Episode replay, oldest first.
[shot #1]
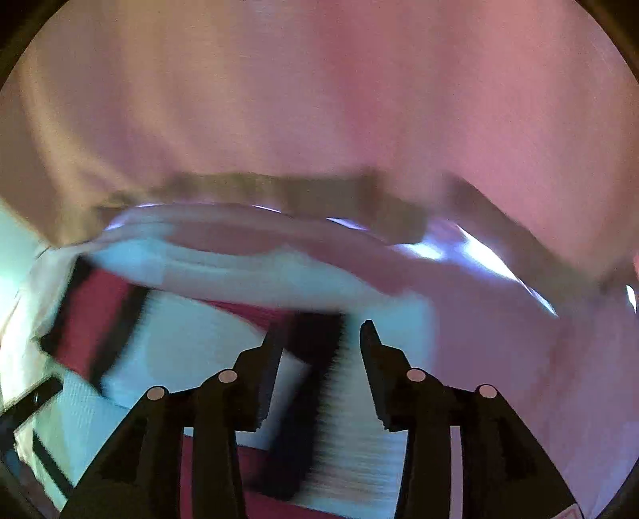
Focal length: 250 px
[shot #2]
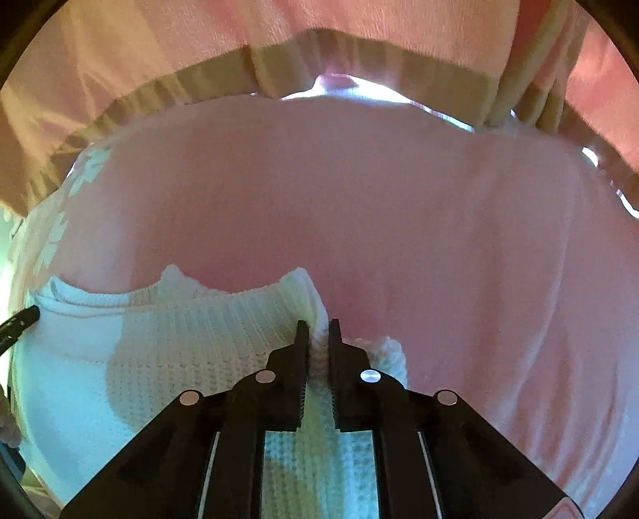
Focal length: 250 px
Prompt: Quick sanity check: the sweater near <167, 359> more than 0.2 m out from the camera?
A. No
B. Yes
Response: A

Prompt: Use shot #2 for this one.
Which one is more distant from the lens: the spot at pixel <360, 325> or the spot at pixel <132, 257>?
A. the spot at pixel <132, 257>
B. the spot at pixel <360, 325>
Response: A

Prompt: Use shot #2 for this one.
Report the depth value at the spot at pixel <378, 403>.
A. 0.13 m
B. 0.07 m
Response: B

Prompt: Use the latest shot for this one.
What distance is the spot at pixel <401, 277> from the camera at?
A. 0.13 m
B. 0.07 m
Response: A

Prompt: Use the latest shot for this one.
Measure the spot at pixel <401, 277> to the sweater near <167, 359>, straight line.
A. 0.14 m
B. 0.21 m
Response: A

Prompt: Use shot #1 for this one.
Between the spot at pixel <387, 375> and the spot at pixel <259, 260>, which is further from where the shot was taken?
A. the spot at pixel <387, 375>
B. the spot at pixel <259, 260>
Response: B

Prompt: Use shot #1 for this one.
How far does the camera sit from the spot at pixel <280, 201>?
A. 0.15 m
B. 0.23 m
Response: B

